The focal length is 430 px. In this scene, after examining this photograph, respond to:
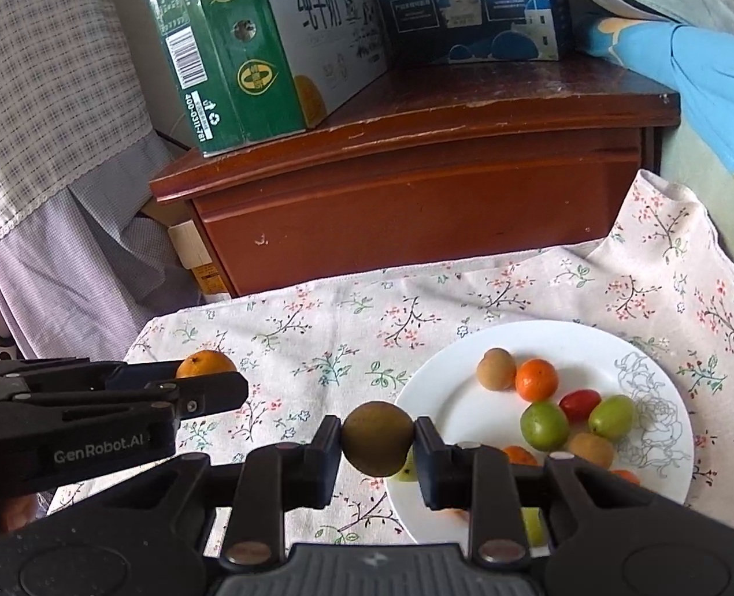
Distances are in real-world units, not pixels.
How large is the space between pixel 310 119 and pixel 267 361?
0.218m

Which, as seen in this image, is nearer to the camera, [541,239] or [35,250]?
[541,239]

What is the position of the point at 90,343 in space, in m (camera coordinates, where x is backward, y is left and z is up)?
(-0.600, 0.455, -0.068)

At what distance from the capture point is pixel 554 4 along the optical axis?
38.5 cm

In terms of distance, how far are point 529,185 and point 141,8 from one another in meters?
0.738

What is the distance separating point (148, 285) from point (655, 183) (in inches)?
26.02

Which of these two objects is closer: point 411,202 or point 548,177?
point 548,177

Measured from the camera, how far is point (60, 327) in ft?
1.881

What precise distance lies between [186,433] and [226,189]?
23.1cm

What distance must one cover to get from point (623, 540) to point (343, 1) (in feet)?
1.693

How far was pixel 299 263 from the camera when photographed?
44.0 centimetres

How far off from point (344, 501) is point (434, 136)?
277mm

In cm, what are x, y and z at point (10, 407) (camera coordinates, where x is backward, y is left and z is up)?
(-10.9, 12.6, -3.6)

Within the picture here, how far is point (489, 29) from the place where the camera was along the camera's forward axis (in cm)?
44.4

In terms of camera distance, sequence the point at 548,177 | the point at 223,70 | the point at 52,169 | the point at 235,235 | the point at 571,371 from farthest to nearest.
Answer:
1. the point at 52,169
2. the point at 235,235
3. the point at 548,177
4. the point at 223,70
5. the point at 571,371

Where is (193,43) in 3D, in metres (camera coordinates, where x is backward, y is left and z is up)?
(-0.297, 0.147, 0.218)

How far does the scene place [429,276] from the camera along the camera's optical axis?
415mm

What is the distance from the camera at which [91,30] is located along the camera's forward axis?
18.26 inches

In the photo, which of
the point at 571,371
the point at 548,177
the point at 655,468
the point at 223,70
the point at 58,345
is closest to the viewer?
the point at 655,468

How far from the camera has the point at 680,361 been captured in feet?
0.838

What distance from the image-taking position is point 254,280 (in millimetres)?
461

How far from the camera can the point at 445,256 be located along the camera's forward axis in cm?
41.4

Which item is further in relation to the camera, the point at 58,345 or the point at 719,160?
the point at 58,345
